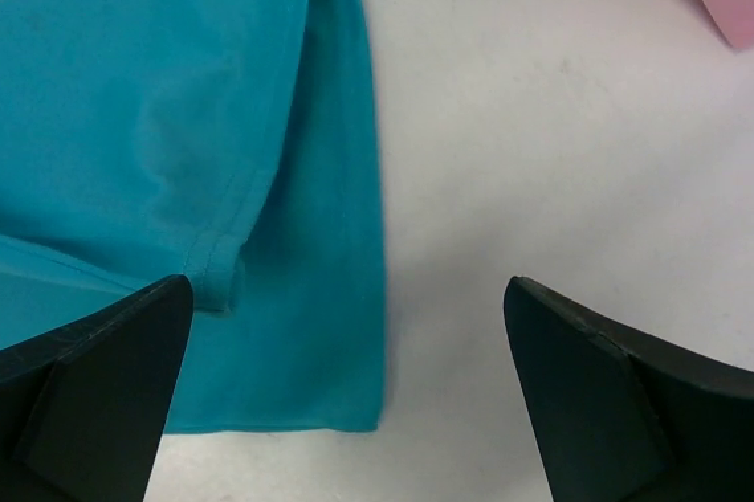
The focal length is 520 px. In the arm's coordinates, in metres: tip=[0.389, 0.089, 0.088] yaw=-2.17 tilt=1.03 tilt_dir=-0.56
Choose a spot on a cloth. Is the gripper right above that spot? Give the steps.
Cloth: at (134, 130)
Going straight down, the gripper lands at: (353, 287)
Offset right in the picture ≈ -0.100 m
Offset up in the picture ≈ 0.071 m
Picture right, in the arm's axes = (cos(yaw), sin(yaw)) = (cos(-2.17), sin(-2.17)) = (-0.564, -0.826)
Picture up, in the arm's axes = (-sin(yaw), cos(yaw)) = (0.826, -0.564)
Move = offset right * picture right + offset up * picture up = -0.100 * (-0.564, -0.826) + 0.071 * (0.826, -0.564) = (0.115, 0.043) m
New position = tip + move = (0.389, 0.089) + (0.115, 0.043) = (0.504, 0.132) m
Distance to move = sqrt(0.115^2 + 0.043^2) = 0.123 m
Lined up (within 0.02 m)? 0.123 >= 0.02, so no
